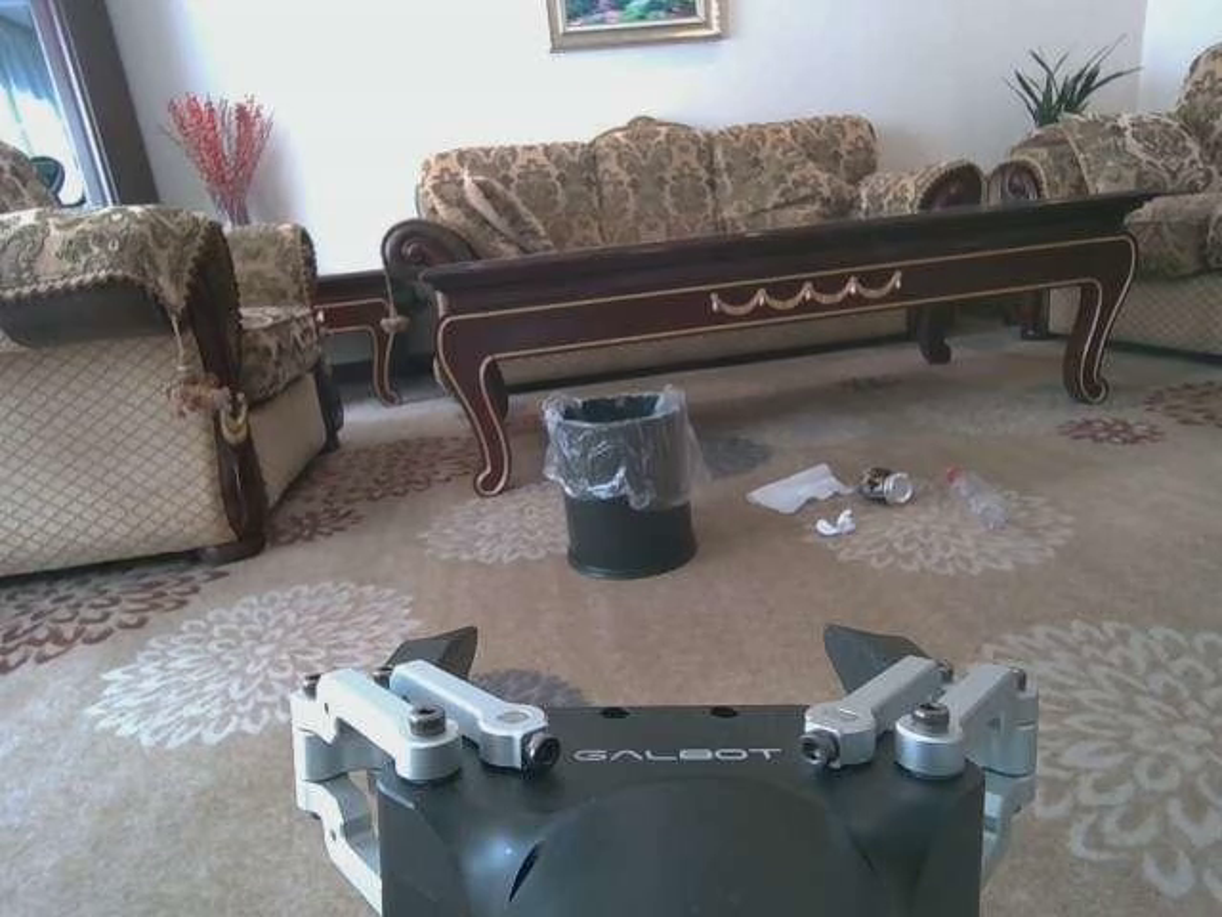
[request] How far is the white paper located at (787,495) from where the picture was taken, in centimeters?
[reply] 149.4 centimeters.
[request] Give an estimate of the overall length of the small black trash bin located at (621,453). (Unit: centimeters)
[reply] 31.8 centimeters.
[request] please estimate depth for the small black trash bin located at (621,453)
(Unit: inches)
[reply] 46.3 inches.
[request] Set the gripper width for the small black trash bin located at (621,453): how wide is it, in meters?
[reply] 0.207 meters.
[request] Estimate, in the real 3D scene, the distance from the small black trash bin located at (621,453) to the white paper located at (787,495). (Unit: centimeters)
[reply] 46.7 centimeters.
